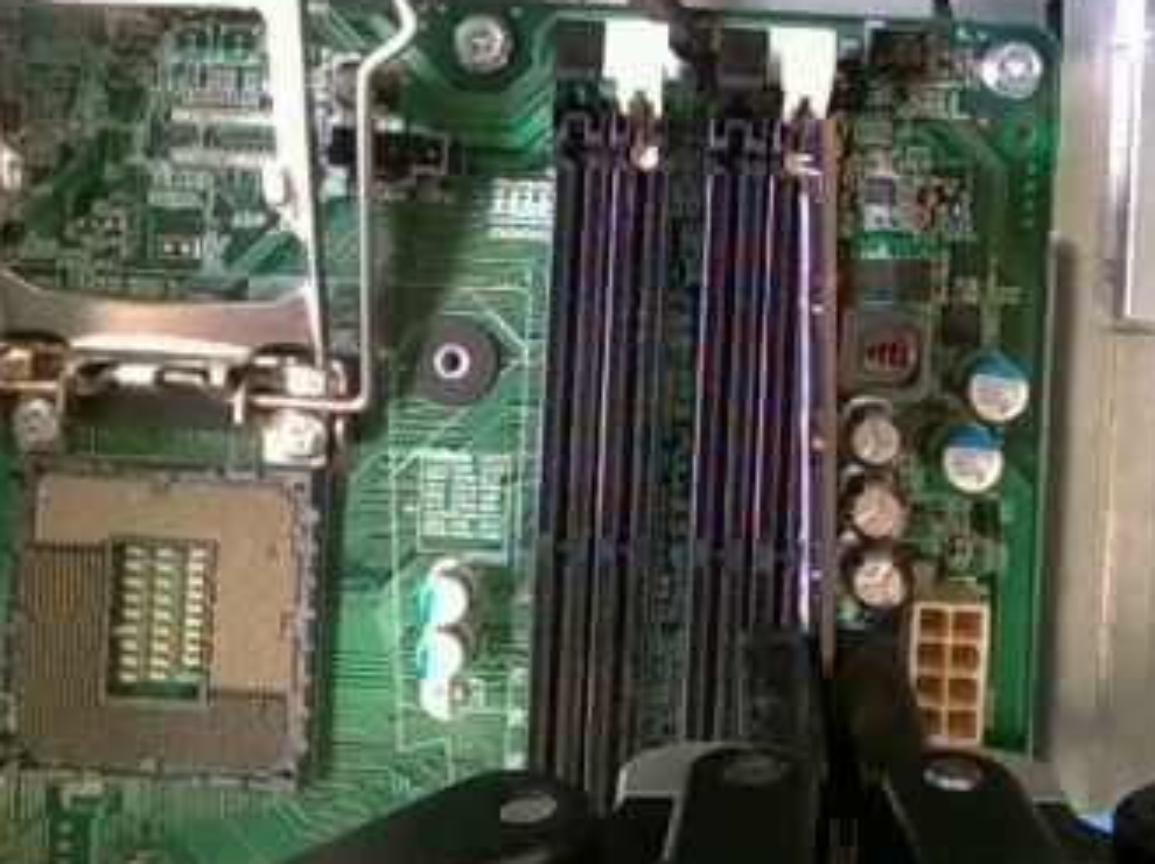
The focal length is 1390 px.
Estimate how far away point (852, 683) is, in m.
0.142
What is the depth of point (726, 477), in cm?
18.2
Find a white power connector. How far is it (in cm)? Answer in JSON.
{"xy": [943, 645], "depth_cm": 17.8}
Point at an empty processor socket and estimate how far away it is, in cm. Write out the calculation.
Location: (169, 599)
Edges: (154, 770), (168, 470)
Apparent span = √((168 − 154)² + (770 − 470)²) = 300 px
Physical span ≈ 4.1 cm
Distance from the camera = focal length × physical span ÷ apparent span = 1390 × 4.1 ÷ 300 = 19.0 cm
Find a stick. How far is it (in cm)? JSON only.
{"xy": [827, 599], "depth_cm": 17.8}
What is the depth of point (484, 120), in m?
0.189
